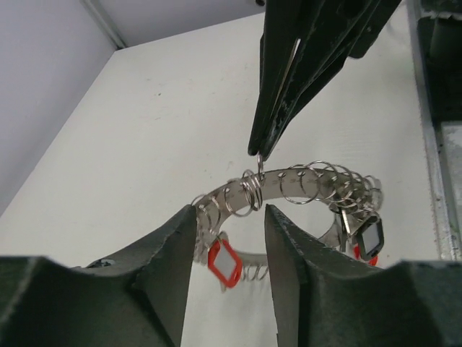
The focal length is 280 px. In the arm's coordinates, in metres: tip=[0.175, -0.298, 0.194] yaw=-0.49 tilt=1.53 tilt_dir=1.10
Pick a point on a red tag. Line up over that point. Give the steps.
Red tag: at (225, 263)
Where the gripper would land: (296, 294)
Error right in the image ≈ -0.022 m
Error up in the image ≈ -0.010 m, after correcting for the viewing angle (in raw pixels, the point is above the landing spot)
Image right, in the arm's axes = (cos(yaw), sin(yaw)) = (cos(-0.49), sin(-0.49)) = (0.882, -0.471)
Image up, in the arm's axes = (-sin(yaw), cos(yaw)) = (0.471, 0.882)
Move = error right · image right + error up · image up = -0.022 · (0.882, -0.471) + (-0.010) · (0.471, 0.882) = (-0.024, 0.002) m
Target = tip + move = (0.175, -0.298) + (-0.024, 0.002) = (0.151, -0.296) m
Distance to move = √((-0.024)² + 0.002²) = 0.024 m
Lined up already (within 0.02 m)? 0.024 ≥ 0.02, so no
